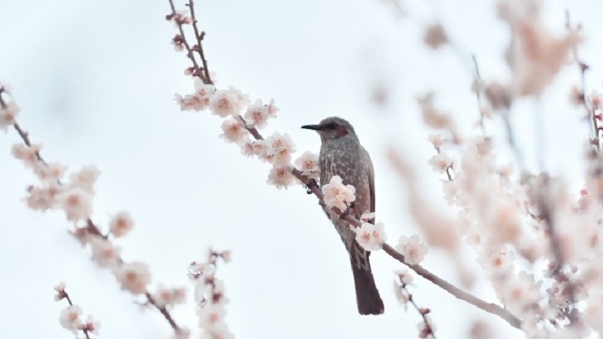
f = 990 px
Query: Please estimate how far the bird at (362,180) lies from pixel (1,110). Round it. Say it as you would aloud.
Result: Fifty-nine centimetres
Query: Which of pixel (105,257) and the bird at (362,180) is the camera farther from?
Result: The bird at (362,180)
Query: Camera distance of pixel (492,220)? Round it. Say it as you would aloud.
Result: Sixty-one centimetres
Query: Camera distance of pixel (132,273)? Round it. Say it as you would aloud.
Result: Seventy-two centimetres
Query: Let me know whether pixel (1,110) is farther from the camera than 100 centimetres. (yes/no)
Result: No
